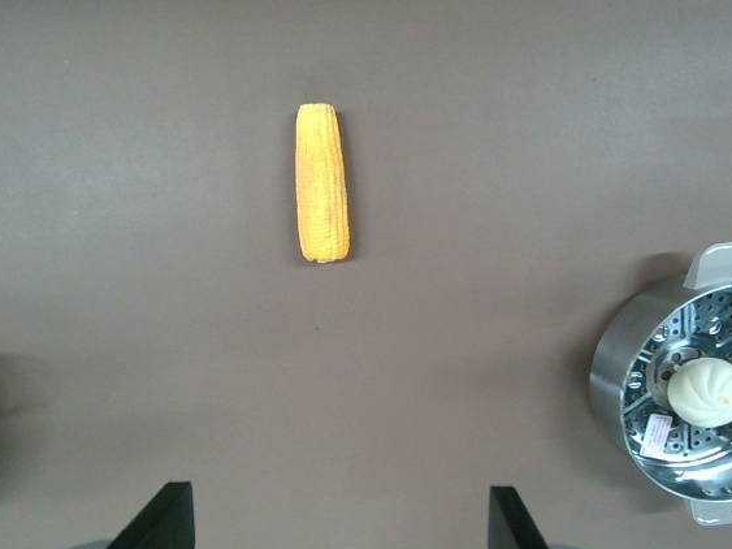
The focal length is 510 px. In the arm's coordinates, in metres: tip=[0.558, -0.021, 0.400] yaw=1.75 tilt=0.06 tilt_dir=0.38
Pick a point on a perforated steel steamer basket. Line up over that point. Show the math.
Perforated steel steamer basket: pixel (611, 379)
Where the gripper would land: (360, 303)
Offset right in the picture: about 0.264 m
Offset up in the picture: about -0.077 m
Picture right, in the arm's axes = (cos(yaw), sin(yaw)) = (cos(1.75), sin(1.75)) = (-0.178, 0.984)
Picture up, in the arm's axes = (-sin(yaw), cos(yaw)) = (-0.984, -0.178)
Move = offset right * picture right + offset up * picture up = 0.264 * (-0.178, 0.984) + (-0.077) * (-0.984, -0.178) = (0.029, 0.273) m
New position = tip + move = (0.558, -0.021) + (0.029, 0.273) = (0.587, 0.252) m
Distance to move = sqrt(0.029^2 + 0.273^2) = 0.275 m
Lined up to begin with (within 0.02 m)? 0.275 >= 0.02, so no
